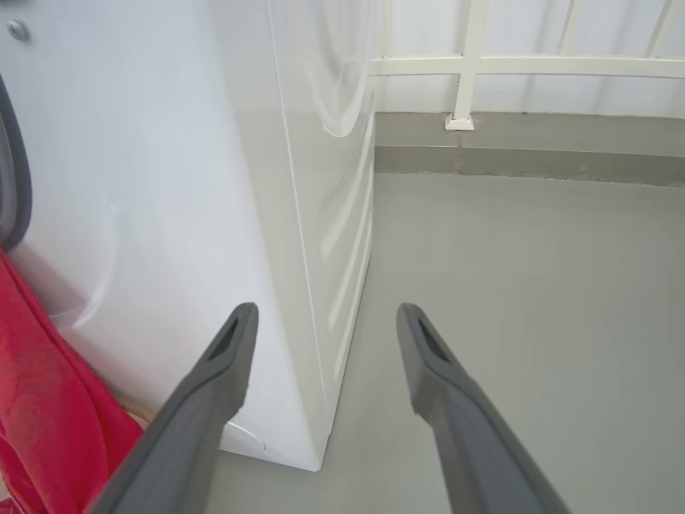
Prompt: How far does the spot at <352, 113> lie from the point of view of this shot in cm? Roughly is fine.
Response: 39 cm

Prompt: What's the distance between the spot at <351, 417> and the spot at <352, 113> in cm? Roughly is fine.
Response: 38 cm

Prompt: Is the spot at <315, 210> set back farther from the camera than the spot at <244, 324>? Write 1 for yes and 0 for no.
Response: 1

Prompt: Quick check: how far is the spot at <224, 123> from the spot at <244, 265> in cm? Roughly is fine.
Response: 7 cm

Prompt: In three-dimensional space, how far apart are the spot at <79, 300> and the spot at <244, 324> in cm? Roughly is fine.
Response: 26 cm

Prompt: Does the spot at <79, 300> fall at a range of less than 50 cm from the camera? Write 1 for yes and 0 for no.
Response: 1

Prompt: Could you estimate how far the spot at <244, 265> is from the camera in cm? Roughly is fine.
Response: 18 cm

Prompt: Please tell me the depth of the spot at <224, 123> as seen from the camera. Give it in cm. Roughly is fine.
Response: 14 cm

